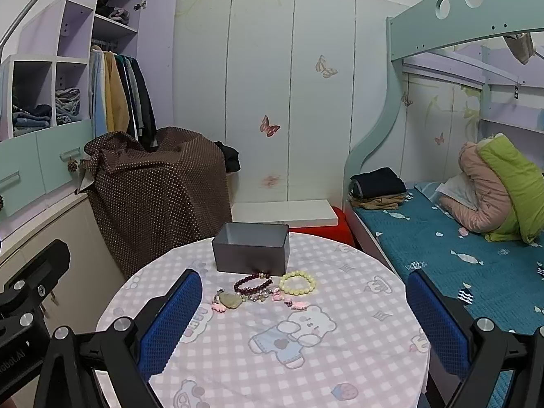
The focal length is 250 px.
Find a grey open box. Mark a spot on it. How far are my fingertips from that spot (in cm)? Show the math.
Where the fingertips would meet: pixel (305, 270), depth ≈ 12.9 cm
Grey open box: pixel (252, 248), depth ≈ 45.8 cm
Ahead = object depth − fingertip depth = 45.8 − 12.9 = 32.9 cm
Right of the fingertips ≈ -9.6 cm
Down from the fingertips ≈ 5.2 cm
Distance = √(ahead² + right² + down²) = √(32.9² + (-9.6)² + 5.2²) = 34.7 cm
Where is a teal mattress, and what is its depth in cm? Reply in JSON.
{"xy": [489, 262], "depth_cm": 90.7}
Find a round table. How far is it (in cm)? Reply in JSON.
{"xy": [263, 364], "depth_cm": 28.7}
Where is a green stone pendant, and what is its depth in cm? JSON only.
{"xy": [229, 301], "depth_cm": 39.6}
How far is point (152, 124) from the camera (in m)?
1.25
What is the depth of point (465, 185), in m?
1.28
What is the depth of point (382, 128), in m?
1.56
